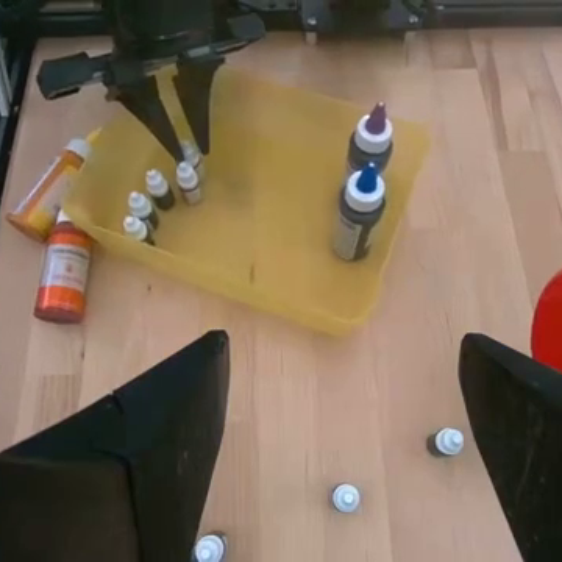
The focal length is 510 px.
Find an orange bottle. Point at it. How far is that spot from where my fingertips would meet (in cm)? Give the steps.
Where the fingertips would meet: at (349, 364), depth ~ 10.9 cm
Orange bottle: at (60, 305), depth ~ 39.1 cm
Ahead = object depth - fingertip depth = 39.1 - 10.9 = 28.2 cm
Right of the fingertips ~ -19.7 cm
Down from the fingertips ~ 0.3 cm
Distance = sqrt(ahead**2 + right**2 + down**2) = sqrt(28.2**2 + (-19.7)**2 + 0.3**2) = 34.4 cm
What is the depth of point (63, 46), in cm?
54.2
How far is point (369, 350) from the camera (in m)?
0.413
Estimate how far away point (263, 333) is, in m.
0.418
